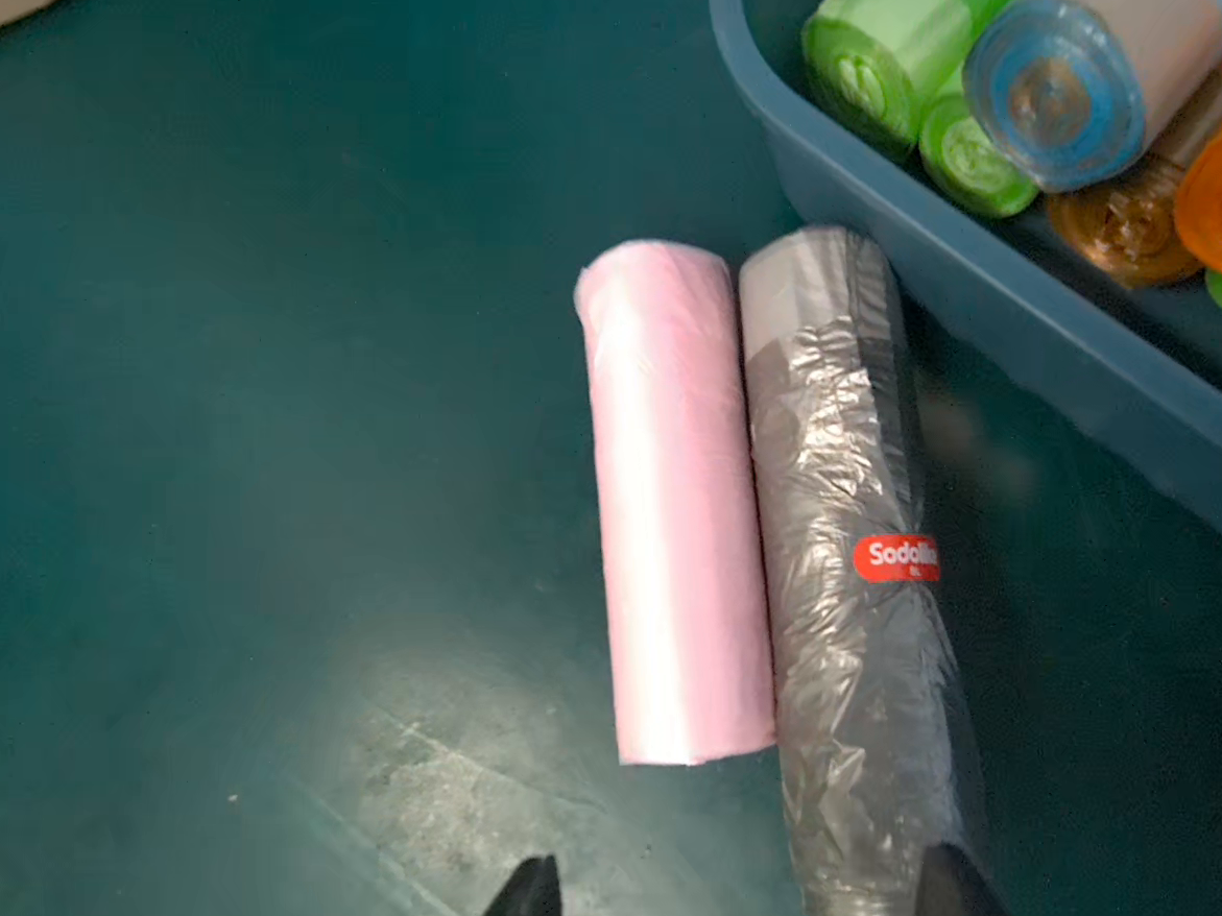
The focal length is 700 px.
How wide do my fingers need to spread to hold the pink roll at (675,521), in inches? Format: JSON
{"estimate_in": 1.6}
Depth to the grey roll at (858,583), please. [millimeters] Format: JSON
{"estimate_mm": 163}
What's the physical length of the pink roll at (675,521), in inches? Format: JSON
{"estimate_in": 5.1}
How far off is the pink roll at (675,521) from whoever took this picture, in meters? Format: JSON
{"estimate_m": 0.177}
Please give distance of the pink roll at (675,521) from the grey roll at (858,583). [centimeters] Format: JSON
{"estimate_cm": 4.7}
